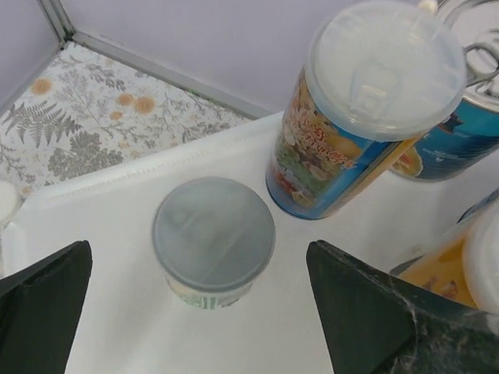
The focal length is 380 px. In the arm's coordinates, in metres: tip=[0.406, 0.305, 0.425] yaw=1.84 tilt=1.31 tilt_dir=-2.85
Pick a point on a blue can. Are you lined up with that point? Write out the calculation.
Blue can: at (474, 7)
Going straight down, the gripper lands at: (207, 277)
Gap right in the picture ≈ 0.146 m
Gap up in the picture ≈ 0.131 m
Picture right, in the arm's axes = (cos(yaw), sin(yaw)) = (cos(1.84), sin(1.84)) = (-0.266, 0.964)
Picture up, in the arm's axes = (-sin(yaw), cos(yaw)) = (-0.964, -0.266)
Move = gap right × picture right + gap up × picture up = 0.146 × (-0.266, 0.964) + 0.131 × (-0.964, -0.266) = (-0.165, 0.106) m
Target = tip + move = (0.406, 0.305) + (-0.165, 0.106) = (0.241, 0.411) m
Distance to move = √((-0.165)² + 0.106²) = 0.196 m
Lined up (within 0.02 m)? 0.196 ≥ 0.02, so no
